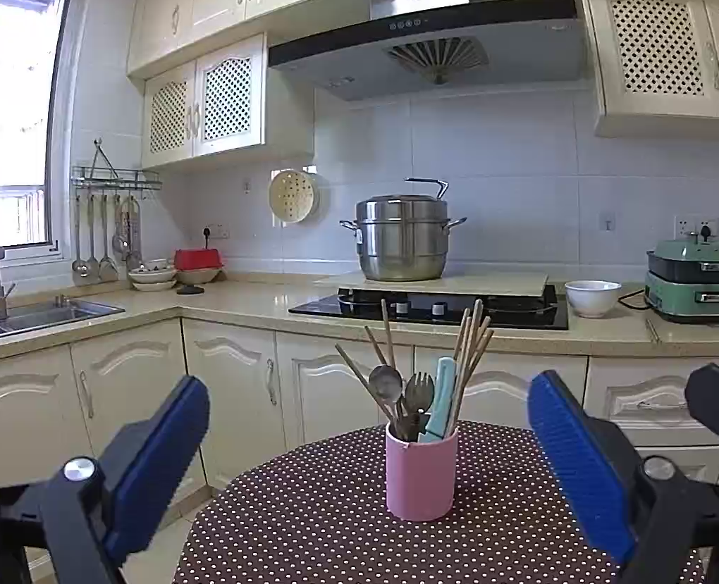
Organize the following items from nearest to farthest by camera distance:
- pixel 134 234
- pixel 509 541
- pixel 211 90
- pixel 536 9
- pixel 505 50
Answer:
pixel 509 541 < pixel 536 9 < pixel 505 50 < pixel 211 90 < pixel 134 234

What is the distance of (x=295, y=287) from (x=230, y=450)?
672 millimetres

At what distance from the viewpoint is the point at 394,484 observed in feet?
1.378

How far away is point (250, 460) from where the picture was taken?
139.7 centimetres

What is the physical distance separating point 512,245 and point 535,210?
0.489 feet

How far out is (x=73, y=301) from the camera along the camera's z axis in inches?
56.61

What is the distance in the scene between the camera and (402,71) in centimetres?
130.9

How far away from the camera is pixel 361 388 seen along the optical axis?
3.776 feet

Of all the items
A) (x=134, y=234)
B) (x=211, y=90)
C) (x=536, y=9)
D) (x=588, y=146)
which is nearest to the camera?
(x=536, y=9)

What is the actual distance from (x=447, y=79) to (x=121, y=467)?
5.077 feet

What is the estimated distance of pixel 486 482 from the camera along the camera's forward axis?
18.99 inches

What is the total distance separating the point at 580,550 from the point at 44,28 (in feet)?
7.452

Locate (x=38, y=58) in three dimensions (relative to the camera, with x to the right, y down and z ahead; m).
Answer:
(-1.372, -0.948, 1.249)

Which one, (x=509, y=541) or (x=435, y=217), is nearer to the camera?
(x=509, y=541)

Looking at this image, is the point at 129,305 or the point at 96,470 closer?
the point at 96,470

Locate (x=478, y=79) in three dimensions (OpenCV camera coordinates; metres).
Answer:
(0.421, -0.740, 1.350)

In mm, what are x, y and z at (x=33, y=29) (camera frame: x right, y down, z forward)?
(-1396, -1067, 1178)

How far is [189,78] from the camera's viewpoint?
1.584 meters

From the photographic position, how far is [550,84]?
4.271ft

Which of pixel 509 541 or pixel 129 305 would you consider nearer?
pixel 509 541

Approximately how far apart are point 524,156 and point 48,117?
1917mm

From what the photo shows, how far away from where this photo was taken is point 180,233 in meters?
2.043

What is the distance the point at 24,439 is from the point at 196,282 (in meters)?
1.123
